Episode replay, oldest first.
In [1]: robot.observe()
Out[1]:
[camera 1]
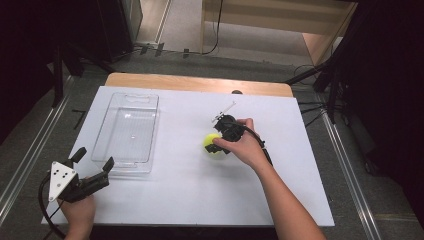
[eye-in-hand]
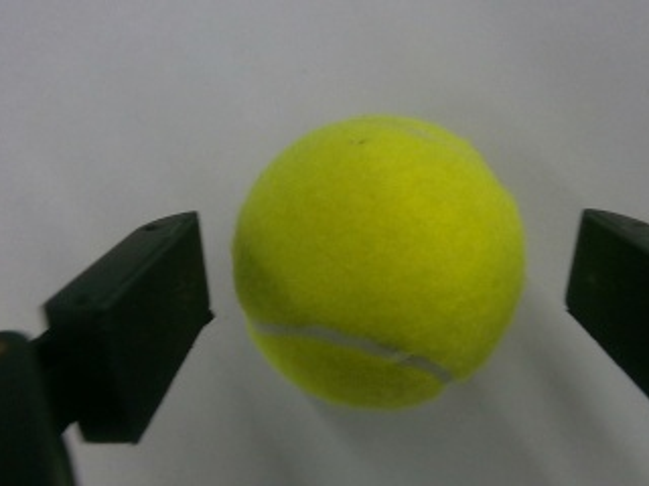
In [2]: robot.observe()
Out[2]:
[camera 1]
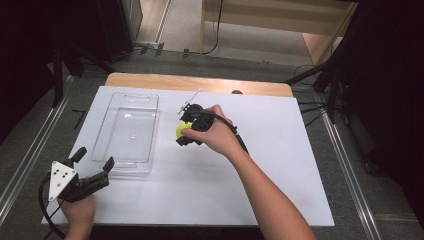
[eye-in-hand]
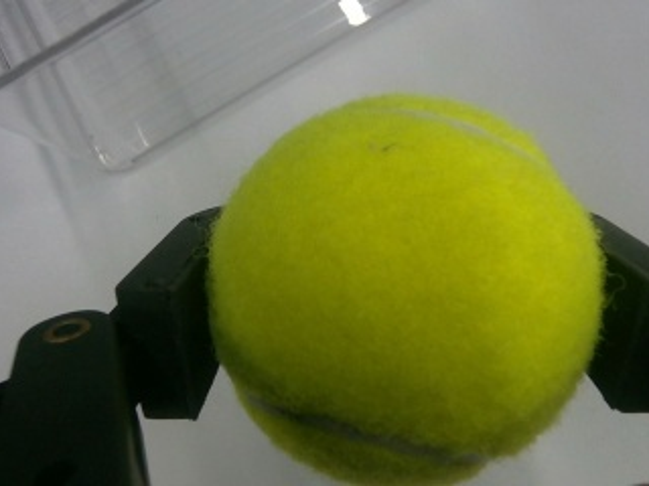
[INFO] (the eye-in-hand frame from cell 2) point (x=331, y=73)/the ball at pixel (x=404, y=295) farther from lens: point (x=331, y=73)
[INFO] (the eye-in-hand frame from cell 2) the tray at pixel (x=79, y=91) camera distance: 21 cm
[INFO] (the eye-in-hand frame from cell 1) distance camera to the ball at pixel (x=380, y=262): 7 cm
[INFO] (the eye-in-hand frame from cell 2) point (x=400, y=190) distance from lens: 6 cm
